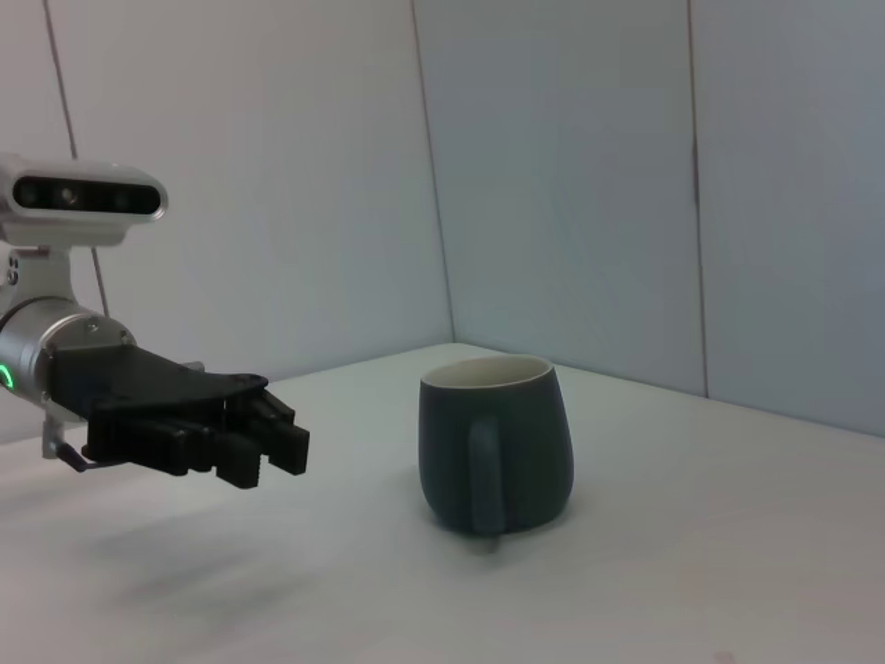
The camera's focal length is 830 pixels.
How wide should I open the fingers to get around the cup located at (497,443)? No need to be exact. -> 9 centimeters.
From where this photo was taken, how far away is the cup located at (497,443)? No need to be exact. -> 46 centimeters.
